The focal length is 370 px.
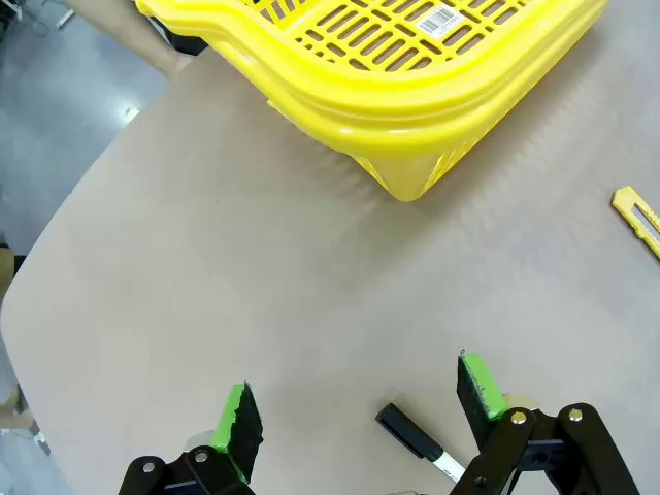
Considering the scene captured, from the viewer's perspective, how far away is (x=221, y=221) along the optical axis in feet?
0.895

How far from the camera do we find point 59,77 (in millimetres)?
1683

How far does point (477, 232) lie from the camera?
0.234m

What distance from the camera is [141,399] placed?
266 mm

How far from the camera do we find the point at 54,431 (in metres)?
0.285

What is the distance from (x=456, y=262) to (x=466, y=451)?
129 millimetres

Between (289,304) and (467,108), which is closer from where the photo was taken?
(467,108)

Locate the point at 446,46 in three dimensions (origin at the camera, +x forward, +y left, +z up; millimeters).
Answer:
(252, -93, 158)

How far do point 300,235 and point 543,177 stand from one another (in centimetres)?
17.9

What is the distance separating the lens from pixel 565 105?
23.2 cm

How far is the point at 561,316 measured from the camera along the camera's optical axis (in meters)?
0.214

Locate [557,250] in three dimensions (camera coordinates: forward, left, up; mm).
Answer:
(221, -157, -1)

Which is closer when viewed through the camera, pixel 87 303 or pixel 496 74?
pixel 496 74

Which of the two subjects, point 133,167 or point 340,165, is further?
point 133,167

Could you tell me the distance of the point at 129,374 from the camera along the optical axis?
272 mm

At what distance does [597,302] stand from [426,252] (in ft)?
0.430

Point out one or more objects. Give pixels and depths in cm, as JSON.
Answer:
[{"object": "white marker", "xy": [406, 431], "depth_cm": 21.4}]

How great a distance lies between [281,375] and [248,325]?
43 millimetres
